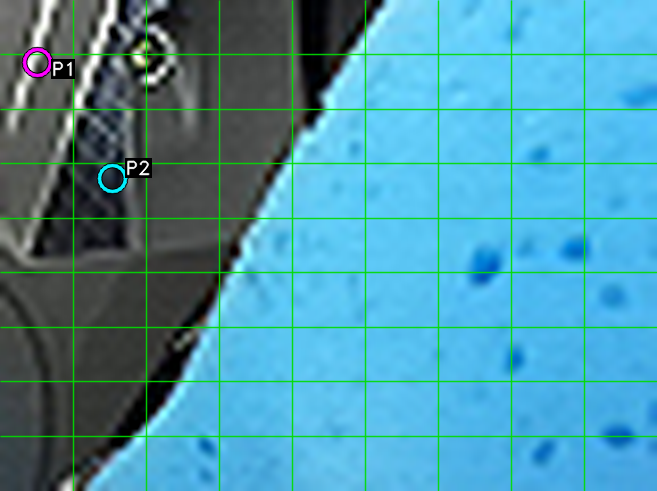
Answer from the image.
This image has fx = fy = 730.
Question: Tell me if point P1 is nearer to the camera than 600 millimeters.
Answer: No

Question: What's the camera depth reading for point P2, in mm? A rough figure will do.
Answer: Roughly 1170 millimeters

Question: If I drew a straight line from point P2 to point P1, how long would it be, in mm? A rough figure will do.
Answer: Roughly 228 millimeters

